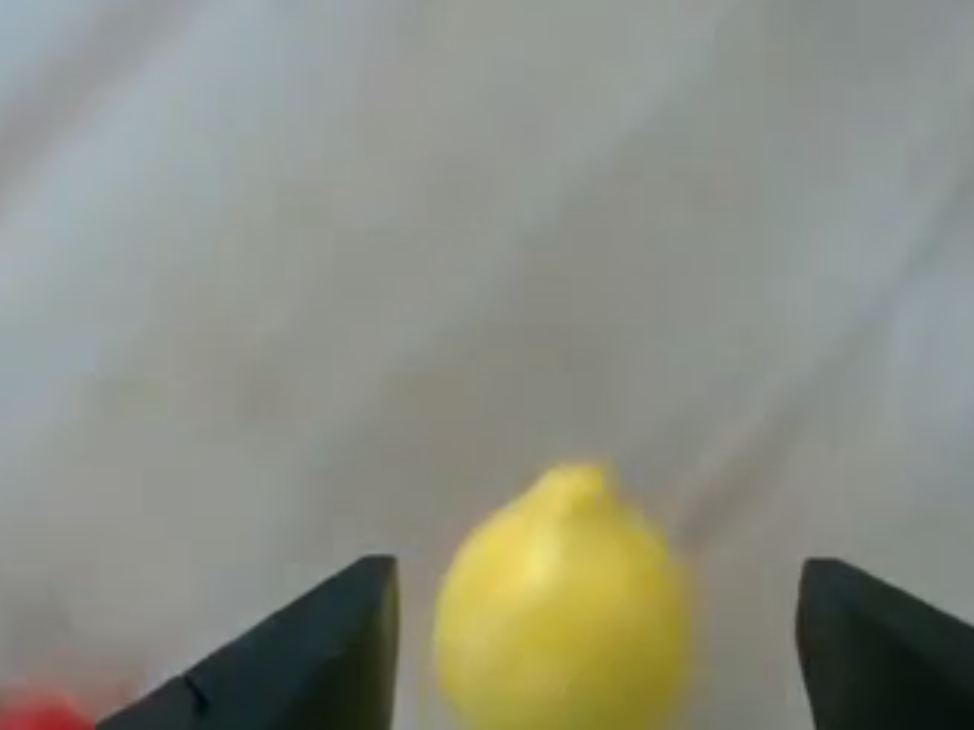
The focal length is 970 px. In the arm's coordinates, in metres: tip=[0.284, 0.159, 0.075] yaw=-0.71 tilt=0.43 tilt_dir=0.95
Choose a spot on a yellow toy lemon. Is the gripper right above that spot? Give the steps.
Yellow toy lemon: pixel (561, 636)
Where the gripper would land: (609, 585)
Error right in the picture ≈ -0.008 m
Error up in the picture ≈ -0.008 m
Picture right, in the arm's axes = (cos(yaw), sin(yaw)) = (cos(-0.71), sin(-0.71)) = (0.758, -0.652)
Picture up, in the arm's axes = (-sin(yaw), cos(yaw)) = (0.652, 0.758)
Move = error right * picture right + error up * picture up = -0.008 * (0.758, -0.652) + (-0.008) * (0.652, 0.758) = (-0.011, -0.001) m
Target = tip + move = (0.284, 0.159) + (-0.011, -0.001) = (0.273, 0.158) m
Distance to move = sqrt((-0.011)^2 + (-0.001)^2) = 0.011 m
Lined up (within 0.02 m)? 0.011 < 0.02, so yes
